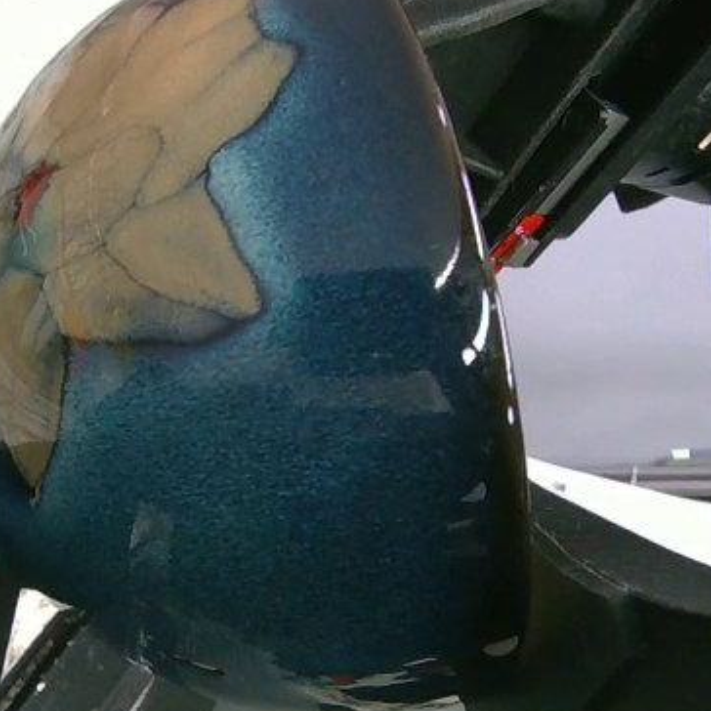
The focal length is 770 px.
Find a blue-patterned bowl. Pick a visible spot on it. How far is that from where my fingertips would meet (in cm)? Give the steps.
Where the fingertips would meet: at (231, 440), depth ~ 14.9 cm
Blue-patterned bowl: at (209, 348), depth ~ 7.6 cm
Ahead = object depth - fingertip depth = 7.6 - 14.9 = -7.3 cm
Right of the fingertips ~ 0.1 cm
Down from the fingertips ~ -1.8 cm
Total distance = sqrt(ahead**2 + right**2 + down**2) = sqrt((-7.3)**2 + 0.1**2 + (-1.8)**2) = 7.5 cm
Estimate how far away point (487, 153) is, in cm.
17.9
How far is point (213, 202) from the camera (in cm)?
7.7
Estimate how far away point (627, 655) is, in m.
0.065
